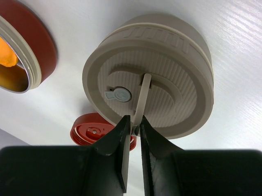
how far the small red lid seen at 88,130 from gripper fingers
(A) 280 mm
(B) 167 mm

(B)

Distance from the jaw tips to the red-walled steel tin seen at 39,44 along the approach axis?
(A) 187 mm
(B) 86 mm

(B)

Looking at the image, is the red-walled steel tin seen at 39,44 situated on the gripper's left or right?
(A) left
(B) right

(A)

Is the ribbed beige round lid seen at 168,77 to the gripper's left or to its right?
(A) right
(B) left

(A)

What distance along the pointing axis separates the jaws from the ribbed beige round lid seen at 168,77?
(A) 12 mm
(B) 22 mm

(A)

